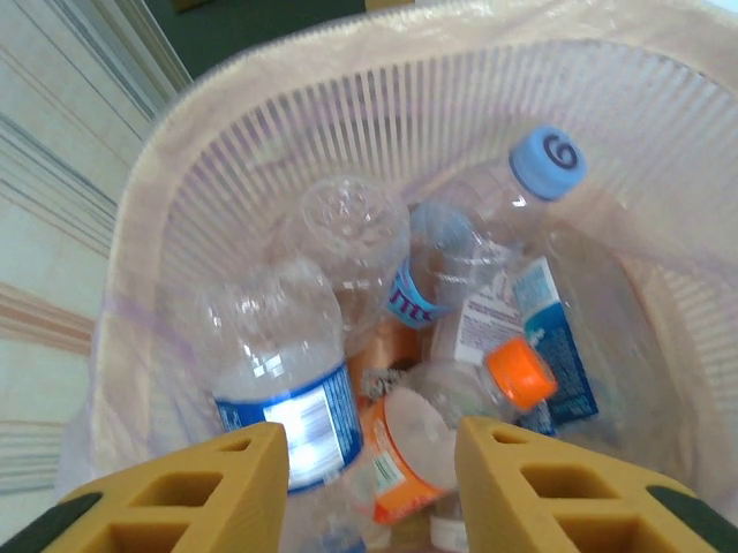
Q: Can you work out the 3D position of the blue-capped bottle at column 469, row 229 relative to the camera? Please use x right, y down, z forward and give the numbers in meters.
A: (0.057, -0.023, 0.241)
